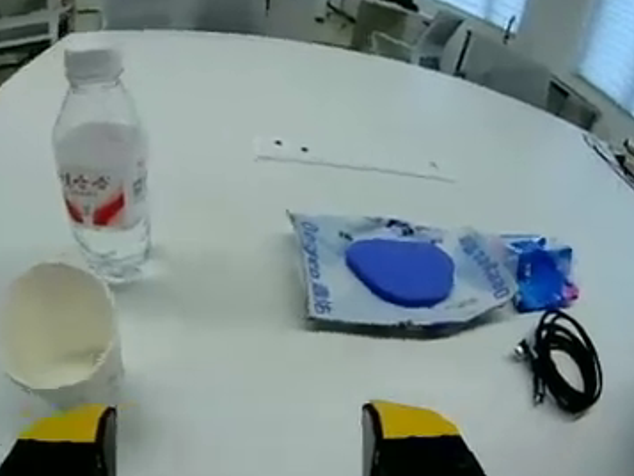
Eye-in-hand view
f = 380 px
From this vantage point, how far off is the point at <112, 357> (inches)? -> 5.9 in.
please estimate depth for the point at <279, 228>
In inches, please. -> 13.7 in.
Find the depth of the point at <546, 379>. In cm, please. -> 27.9 cm.
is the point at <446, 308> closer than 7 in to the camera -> No.
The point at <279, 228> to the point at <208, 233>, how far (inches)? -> 2.6 in.
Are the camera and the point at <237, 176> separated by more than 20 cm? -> Yes.
